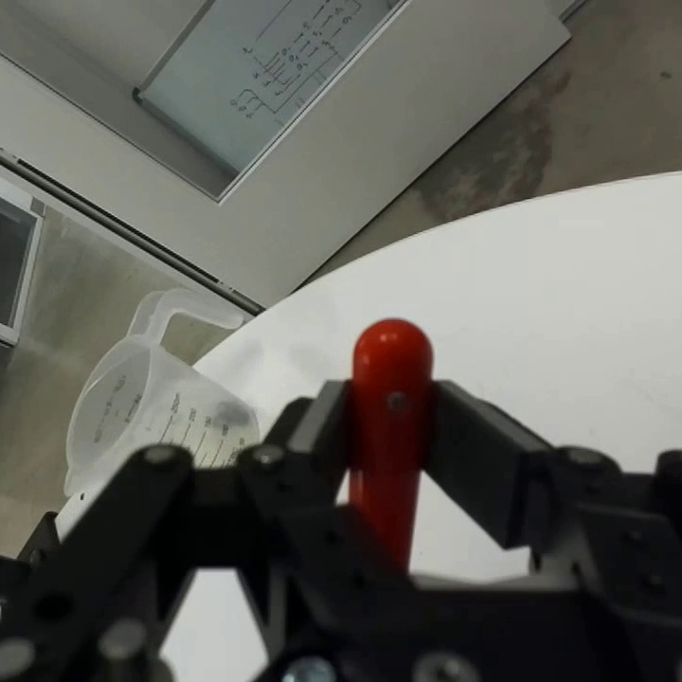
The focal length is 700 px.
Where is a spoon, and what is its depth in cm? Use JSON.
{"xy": [393, 355], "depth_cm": 15.0}
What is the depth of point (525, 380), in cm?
28.2
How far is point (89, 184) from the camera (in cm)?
141.6
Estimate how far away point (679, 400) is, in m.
0.23
